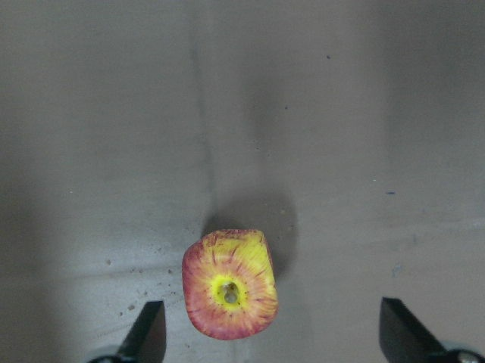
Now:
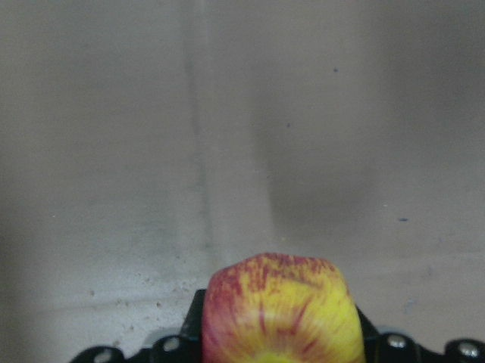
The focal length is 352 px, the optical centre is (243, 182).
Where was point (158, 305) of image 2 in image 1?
[170, 272]
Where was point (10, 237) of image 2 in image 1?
[32, 212]
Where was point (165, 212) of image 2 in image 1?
[174, 187]
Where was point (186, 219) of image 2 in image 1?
[193, 194]
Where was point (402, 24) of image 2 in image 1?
[390, 13]
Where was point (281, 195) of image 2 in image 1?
[280, 171]
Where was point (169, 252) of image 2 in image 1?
[178, 224]
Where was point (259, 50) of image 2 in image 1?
[259, 37]
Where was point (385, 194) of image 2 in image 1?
[374, 170]
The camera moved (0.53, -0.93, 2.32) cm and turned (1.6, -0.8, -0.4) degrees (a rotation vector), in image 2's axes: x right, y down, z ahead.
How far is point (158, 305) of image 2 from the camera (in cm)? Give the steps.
In image 1: (170, 272)
Lens distortion: small
Without the rotation = (170, 272) rotated by (-1.6, 0.8, 0.4) degrees = (174, 282)
Parallax in y = 282 - 305 = -23 px
Pixels from centre = 282 - 182 = 100 px
Depth = (focal length * move down - pixels from centre * move ahead) / parallax = (352 * (-0.93) - 100 * 2.32) / (-23) = (-327.36 - 232) / (-23) = -559.36 / (-23) = 24.3 cm
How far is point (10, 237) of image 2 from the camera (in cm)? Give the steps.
In image 1: (32, 212)
Lens distortion: small
Without the rotation = (32, 212) rotated by (-1.6, 0.8, 0.4) degrees = (38, 220)
Parallax in x = 38 - 10 = 28 px
Pixels from centre = 38 - 243 = -205 px
Depth = (focal length * move right - pixels from centre * move ahead) / parallax = (352 * 0.53 - (-205) * 2.32) / 28 = (186.56 - (-475.6)) / 28 = 662.16 / 28 = 23.6 cm
